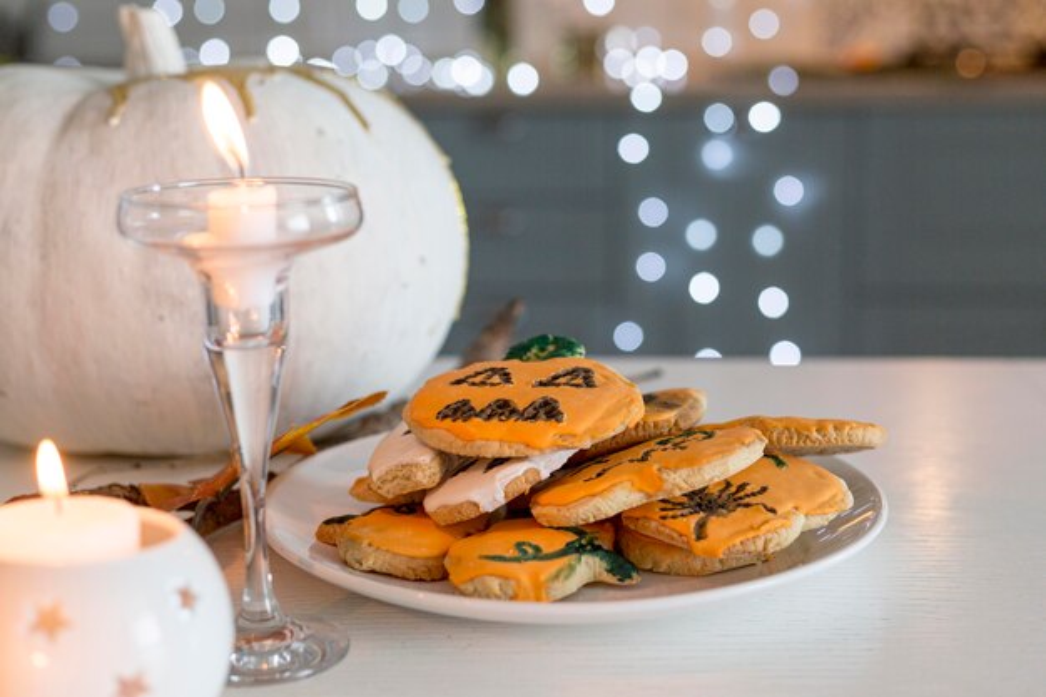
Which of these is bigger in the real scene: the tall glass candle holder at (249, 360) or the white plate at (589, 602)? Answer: the white plate
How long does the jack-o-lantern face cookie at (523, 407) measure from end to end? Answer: 0.085 meters
